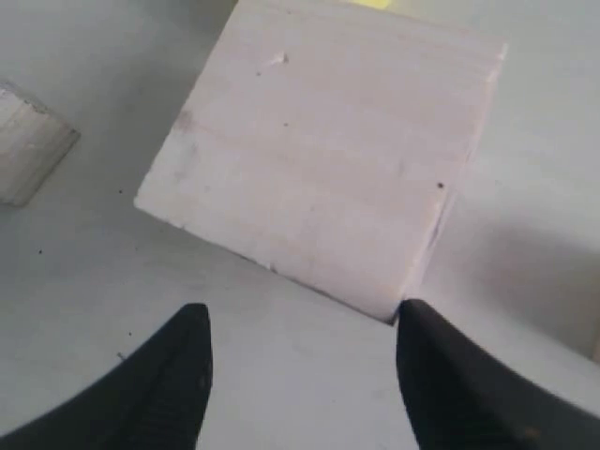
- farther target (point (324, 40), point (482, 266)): point (482, 266)
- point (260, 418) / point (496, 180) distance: 5.3 inches
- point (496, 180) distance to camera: 7.3 inches
